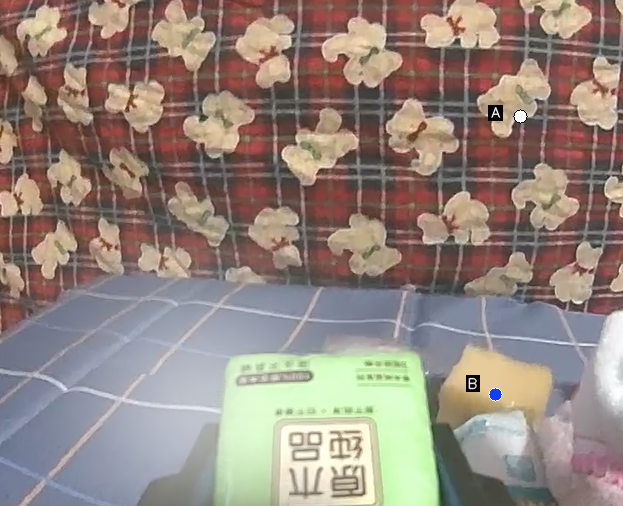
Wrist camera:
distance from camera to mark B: 255 millimeters
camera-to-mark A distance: 438 millimeters
